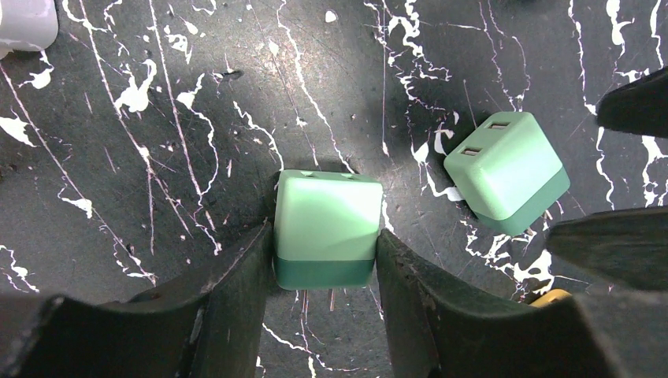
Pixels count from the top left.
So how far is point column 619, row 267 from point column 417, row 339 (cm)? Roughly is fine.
~6 cm
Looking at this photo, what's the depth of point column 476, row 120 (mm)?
~169 mm
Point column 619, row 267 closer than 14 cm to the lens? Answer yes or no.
yes
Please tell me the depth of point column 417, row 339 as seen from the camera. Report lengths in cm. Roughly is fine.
~7 cm
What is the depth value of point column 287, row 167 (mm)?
~149 mm
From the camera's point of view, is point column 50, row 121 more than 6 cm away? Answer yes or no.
yes
